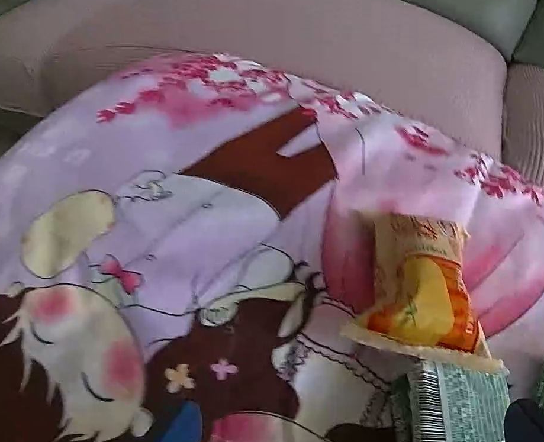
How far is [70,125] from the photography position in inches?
10.57

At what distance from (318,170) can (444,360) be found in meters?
0.144

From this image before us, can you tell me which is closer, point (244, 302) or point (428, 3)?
point (244, 302)

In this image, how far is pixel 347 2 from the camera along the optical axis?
58.2 cm

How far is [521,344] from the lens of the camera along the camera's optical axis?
0.161m

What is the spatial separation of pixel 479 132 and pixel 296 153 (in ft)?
0.816

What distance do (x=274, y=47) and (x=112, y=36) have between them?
0.295 metres

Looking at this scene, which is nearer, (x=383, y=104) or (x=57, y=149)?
(x=57, y=149)

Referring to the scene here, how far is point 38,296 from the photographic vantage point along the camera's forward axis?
0.167 m

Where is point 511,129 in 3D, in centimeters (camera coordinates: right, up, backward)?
(30.3, 13.8, -39.8)

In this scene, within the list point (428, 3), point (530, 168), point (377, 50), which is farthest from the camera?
point (428, 3)

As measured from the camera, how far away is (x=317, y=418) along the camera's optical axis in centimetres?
13.9

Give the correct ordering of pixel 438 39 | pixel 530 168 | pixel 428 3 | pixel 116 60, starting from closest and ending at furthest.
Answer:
1. pixel 530 168
2. pixel 116 60
3. pixel 438 39
4. pixel 428 3

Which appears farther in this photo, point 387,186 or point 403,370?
point 387,186

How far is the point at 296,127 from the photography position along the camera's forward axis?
0.267 m

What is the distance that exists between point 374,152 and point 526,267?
0.439 ft

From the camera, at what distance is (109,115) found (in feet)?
0.897

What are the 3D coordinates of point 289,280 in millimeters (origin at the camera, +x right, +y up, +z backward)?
(8, -29, -178)

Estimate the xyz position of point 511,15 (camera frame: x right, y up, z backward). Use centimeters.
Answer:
(49.2, 51.5, -60.6)

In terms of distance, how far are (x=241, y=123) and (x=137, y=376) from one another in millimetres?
188

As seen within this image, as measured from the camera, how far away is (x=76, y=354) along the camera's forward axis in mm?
151

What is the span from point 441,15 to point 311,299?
79.3 centimetres

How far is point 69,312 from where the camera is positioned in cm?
16.4
